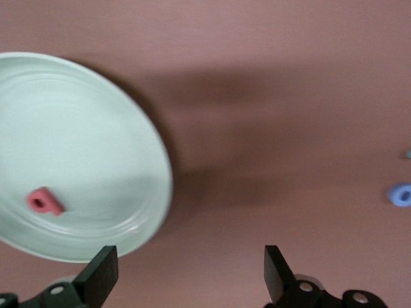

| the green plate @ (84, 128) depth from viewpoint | 218 millimetres |
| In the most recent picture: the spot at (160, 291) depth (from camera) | 304 millimetres |
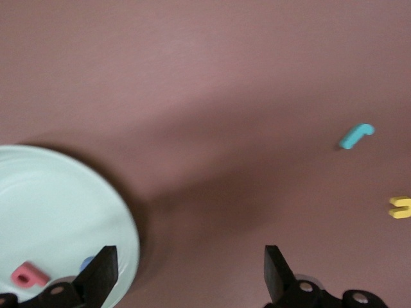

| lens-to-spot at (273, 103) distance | 242 millimetres |
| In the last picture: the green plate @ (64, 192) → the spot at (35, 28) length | 150 millimetres |
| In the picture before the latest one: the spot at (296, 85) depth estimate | 208 millimetres |
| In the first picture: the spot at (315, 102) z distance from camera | 213 millimetres |
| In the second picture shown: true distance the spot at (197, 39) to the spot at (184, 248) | 213 millimetres |
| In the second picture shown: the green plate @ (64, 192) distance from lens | 243 millimetres |
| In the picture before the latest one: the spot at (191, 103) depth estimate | 213 millimetres |
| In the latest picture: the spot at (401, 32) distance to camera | 234 millimetres |
